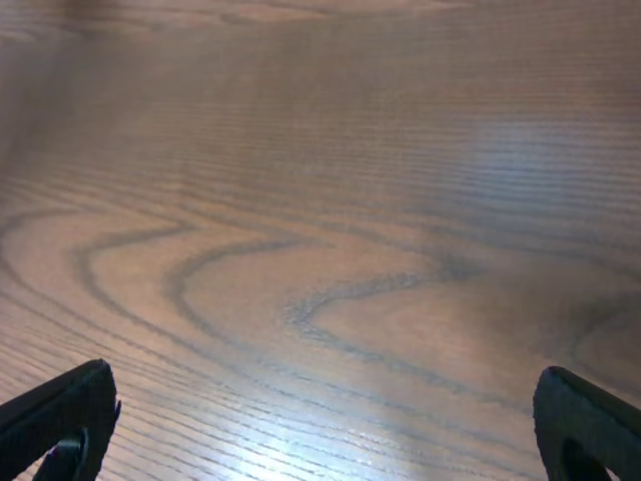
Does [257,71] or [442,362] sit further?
[257,71]

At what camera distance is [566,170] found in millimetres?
235

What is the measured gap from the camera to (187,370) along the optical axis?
274 mm

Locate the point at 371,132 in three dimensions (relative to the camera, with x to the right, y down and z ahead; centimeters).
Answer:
(3.4, -7.0, 28.4)

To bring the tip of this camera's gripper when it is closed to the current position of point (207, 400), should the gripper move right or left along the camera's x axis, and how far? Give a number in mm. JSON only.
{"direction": "left", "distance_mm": 68}

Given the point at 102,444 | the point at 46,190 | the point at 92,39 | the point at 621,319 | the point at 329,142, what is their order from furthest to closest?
the point at 92,39, the point at 46,190, the point at 329,142, the point at 621,319, the point at 102,444

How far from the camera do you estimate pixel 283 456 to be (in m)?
0.237

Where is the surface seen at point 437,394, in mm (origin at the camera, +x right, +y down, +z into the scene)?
(60, 79, 221)

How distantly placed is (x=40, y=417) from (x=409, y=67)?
0.928 ft

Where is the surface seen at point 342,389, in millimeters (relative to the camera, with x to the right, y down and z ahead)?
(12, 82, 238)

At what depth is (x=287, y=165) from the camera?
0.979ft

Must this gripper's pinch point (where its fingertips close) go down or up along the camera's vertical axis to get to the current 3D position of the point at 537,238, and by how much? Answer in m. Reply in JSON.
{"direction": "up", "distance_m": 0.036}

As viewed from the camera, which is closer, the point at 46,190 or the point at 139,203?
the point at 139,203

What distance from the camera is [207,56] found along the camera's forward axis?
14.18 inches

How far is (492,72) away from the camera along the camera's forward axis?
10.55 inches

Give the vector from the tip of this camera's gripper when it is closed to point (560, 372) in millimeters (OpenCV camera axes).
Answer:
(50, -7, -6)

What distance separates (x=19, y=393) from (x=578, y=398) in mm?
367

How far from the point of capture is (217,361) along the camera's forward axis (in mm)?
269

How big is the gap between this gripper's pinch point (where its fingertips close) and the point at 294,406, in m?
0.161

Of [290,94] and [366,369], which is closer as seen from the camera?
[366,369]

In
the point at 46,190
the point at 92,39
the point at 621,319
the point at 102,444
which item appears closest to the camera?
the point at 102,444

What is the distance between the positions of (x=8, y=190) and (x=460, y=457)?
1.402 ft

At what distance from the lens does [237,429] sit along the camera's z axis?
9.90 inches

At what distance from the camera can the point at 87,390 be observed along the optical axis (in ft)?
0.280

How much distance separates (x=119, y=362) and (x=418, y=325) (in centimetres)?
20.2

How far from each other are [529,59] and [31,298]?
39.8 cm

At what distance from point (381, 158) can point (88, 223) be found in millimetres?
238
